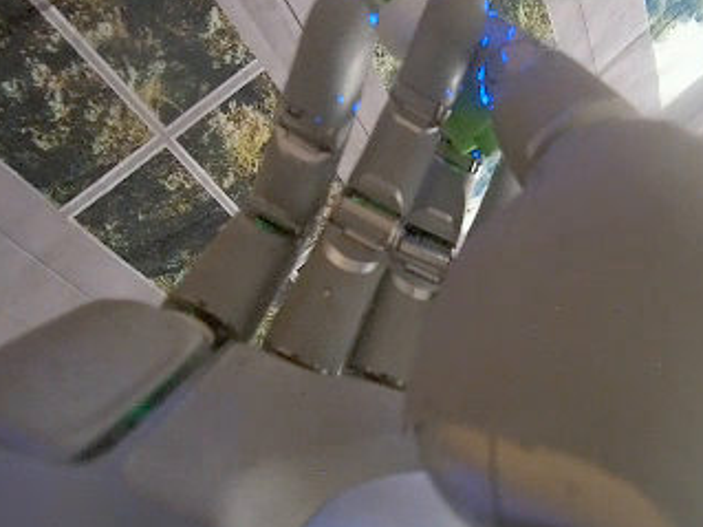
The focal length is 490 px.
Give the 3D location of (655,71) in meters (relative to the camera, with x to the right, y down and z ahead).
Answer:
(0.464, -0.272, 0.679)

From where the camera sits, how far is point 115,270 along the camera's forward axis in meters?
0.57

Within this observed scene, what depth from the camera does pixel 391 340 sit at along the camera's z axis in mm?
116

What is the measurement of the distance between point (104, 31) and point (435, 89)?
45.5 cm

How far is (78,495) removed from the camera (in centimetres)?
5.6

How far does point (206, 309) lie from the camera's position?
0.10m

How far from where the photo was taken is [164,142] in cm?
52.9

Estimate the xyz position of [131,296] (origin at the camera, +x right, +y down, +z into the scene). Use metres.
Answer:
(-0.230, 0.033, 0.586)

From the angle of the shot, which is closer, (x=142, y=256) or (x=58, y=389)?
(x=58, y=389)

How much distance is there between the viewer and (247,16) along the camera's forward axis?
50.1 cm

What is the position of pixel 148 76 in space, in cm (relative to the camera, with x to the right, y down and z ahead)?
(-18.1, -16.2, 50.0)

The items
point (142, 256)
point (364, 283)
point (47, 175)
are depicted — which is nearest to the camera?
point (364, 283)

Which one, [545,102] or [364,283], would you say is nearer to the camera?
[545,102]

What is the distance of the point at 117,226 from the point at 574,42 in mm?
583

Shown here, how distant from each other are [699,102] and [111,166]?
85.1 centimetres

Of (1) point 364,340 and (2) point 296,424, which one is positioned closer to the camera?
(2) point 296,424

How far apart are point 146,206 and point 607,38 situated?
0.61 metres

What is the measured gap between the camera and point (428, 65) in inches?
4.29

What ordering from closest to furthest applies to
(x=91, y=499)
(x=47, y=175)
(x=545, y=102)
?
(x=91, y=499) → (x=545, y=102) → (x=47, y=175)

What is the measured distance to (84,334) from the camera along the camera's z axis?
0.238ft

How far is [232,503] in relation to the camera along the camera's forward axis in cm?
5.9

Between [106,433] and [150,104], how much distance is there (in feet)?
1.65

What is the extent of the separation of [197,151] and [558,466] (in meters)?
0.54
